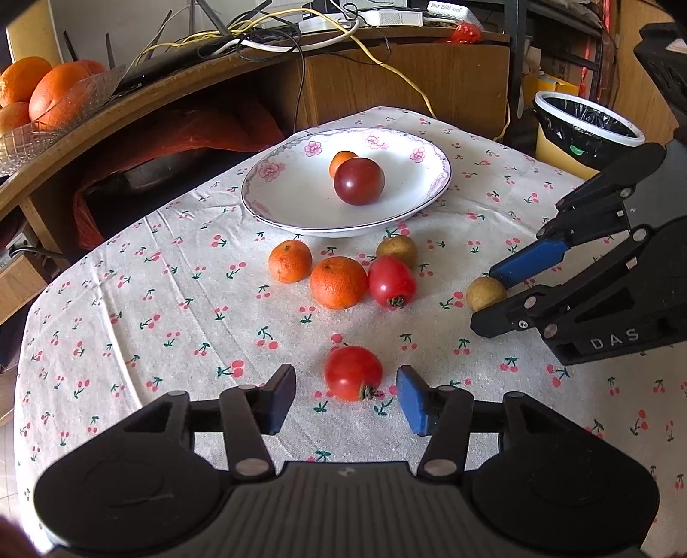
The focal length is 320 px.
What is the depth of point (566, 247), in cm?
14.3
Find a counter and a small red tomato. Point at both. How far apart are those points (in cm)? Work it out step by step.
Counter: pixel (129, 301), depth ≈ 21.9 cm
Small red tomato: pixel (353, 372), depth ≈ 14.4 cm
Offset in the image plane ≈ 18.3 cm
Depth offset = 21.9 - 14.4 = 7.5 cm
Distance = sqrt(offset in the image plane^2 + depth offset^2) = sqrt(18.3^2 + 7.5^2) = 19.8 cm
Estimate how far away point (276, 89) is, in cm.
45.0
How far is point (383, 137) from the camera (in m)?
0.301
